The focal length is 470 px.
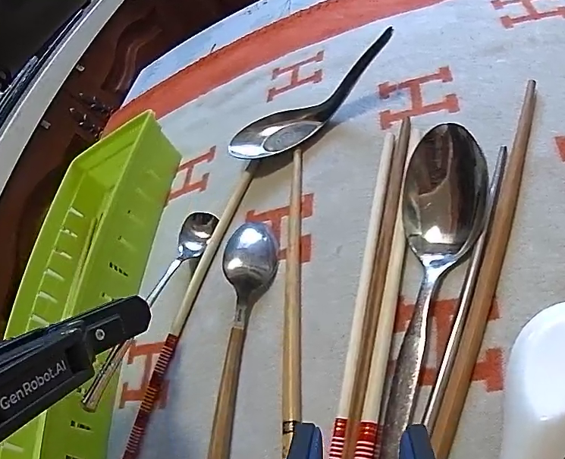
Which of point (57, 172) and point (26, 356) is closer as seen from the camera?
point (26, 356)

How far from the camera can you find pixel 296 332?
210mm

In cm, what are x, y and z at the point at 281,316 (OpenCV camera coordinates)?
(-0.1, 4.2, 22.4)

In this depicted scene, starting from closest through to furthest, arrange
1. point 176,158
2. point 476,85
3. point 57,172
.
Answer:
point 476,85 < point 176,158 < point 57,172

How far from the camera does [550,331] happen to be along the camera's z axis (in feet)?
0.454

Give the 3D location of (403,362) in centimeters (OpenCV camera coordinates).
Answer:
(4.7, 5.1, 17.1)

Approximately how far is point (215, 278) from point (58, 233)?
0.196m

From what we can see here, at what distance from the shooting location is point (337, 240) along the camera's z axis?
0.230m

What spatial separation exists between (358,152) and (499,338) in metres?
0.137

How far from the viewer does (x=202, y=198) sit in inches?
12.67

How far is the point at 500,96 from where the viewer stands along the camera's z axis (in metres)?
0.224

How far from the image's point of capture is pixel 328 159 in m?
0.268

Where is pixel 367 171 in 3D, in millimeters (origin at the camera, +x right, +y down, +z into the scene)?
(44, -32, 245)

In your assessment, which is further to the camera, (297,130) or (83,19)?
(83,19)

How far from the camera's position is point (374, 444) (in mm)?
158

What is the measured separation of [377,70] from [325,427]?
0.740 ft

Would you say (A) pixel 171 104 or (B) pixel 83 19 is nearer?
(A) pixel 171 104

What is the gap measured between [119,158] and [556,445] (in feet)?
1.269

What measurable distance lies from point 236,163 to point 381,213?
0.441ft

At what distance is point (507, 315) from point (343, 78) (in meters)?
0.207

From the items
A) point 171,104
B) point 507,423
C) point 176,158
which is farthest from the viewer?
point 171,104

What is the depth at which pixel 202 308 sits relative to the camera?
0.261 metres

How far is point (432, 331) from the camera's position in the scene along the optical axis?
0.175m
